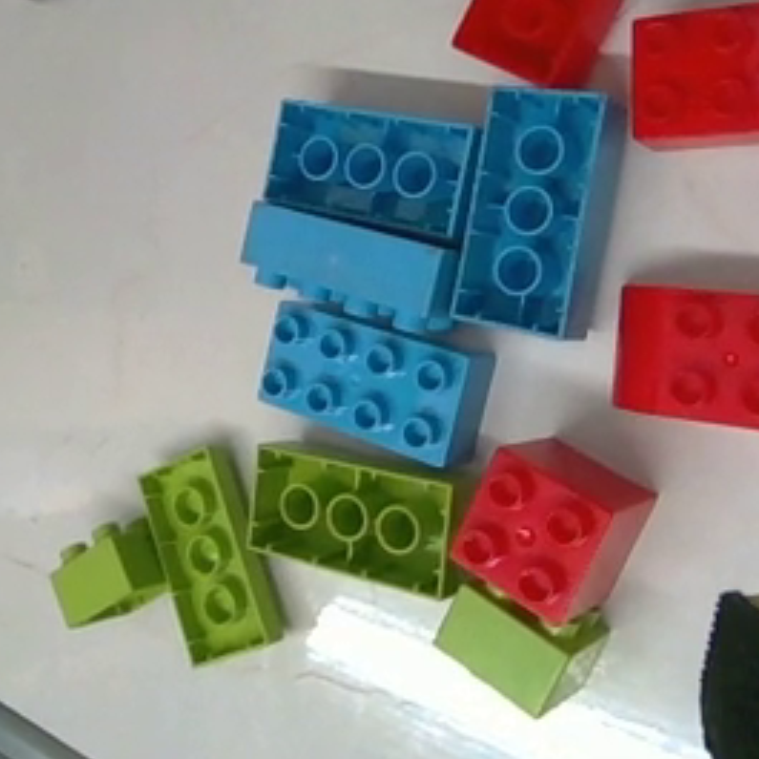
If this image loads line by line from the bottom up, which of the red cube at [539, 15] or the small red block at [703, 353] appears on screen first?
the small red block

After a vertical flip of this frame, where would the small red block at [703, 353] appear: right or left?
right

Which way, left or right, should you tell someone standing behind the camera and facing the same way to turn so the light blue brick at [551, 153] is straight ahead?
right

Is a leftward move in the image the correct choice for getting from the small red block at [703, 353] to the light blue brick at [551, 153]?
yes

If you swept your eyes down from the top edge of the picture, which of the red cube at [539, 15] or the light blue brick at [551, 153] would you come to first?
the red cube

